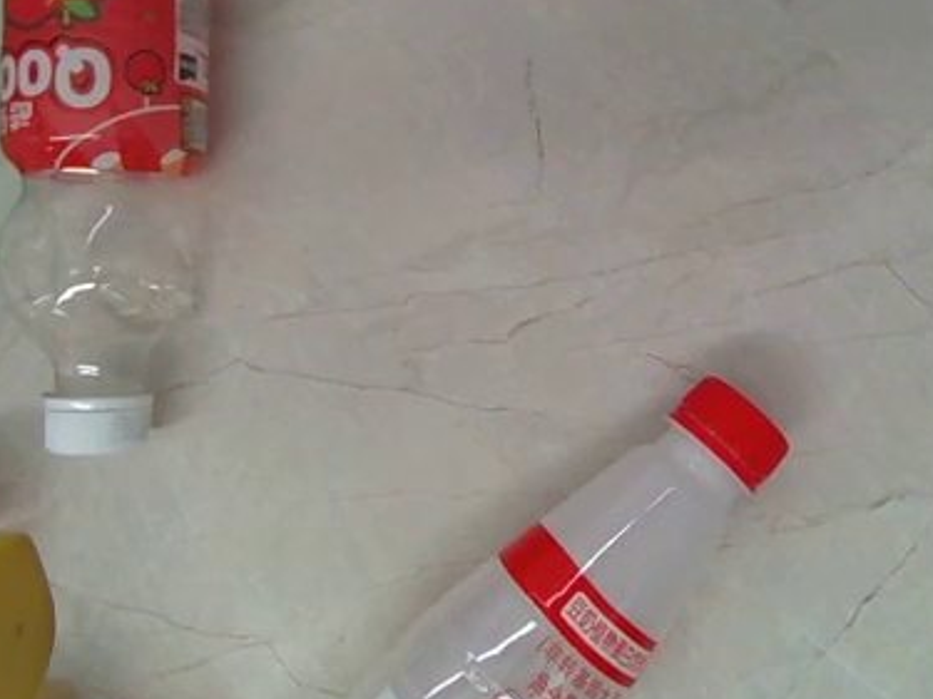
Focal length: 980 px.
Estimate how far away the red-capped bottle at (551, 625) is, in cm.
24.1
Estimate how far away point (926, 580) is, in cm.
26.3
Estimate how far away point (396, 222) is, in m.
0.32
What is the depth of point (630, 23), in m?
0.31
